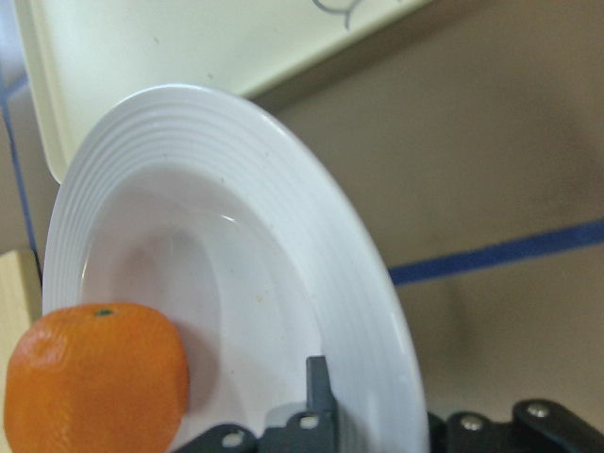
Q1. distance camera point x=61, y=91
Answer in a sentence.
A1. Point x=61, y=91 sits about 35.7 cm away.

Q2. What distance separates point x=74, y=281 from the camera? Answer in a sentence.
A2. That's 20.9 cm.

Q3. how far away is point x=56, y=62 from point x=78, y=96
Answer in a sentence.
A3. It's about 4.3 cm.

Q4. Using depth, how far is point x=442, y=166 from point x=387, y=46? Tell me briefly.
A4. About 6.8 cm, straight-line.

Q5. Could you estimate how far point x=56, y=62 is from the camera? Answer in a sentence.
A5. Its depth is about 35.9 cm.

